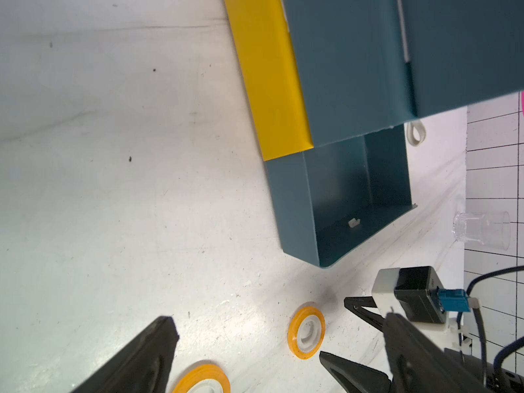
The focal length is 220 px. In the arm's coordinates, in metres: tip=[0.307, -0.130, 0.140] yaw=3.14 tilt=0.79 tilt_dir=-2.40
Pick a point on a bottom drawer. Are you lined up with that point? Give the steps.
Bottom drawer: pixel (356, 205)
Going straight down, the gripper lands at: (187, 262)
Offset right in the picture ≈ 0.239 m
Offset up in the picture ≈ 0.044 m
Picture right, in the arm's axes = (cos(yaw), sin(yaw)) = (cos(3.14), sin(3.14)) = (-1.000, 0.002)
Picture up, in the arm's axes = (-sin(yaw), cos(yaw)) = (-0.002, -1.000)
Move = offset right × picture right + offset up × picture up = 0.239 × (-1.000, 0.002) + 0.044 × (-0.002, -1.000) = (-0.239, -0.044) m
New position = tip + move = (0.307, -0.130) + (-0.239, -0.044) = (0.068, -0.174) m
Distance to move = √((-0.239)² + (-0.044)²) = 0.243 m
Lined up (within 0.02 m)? 0.243 ≥ 0.02, so no
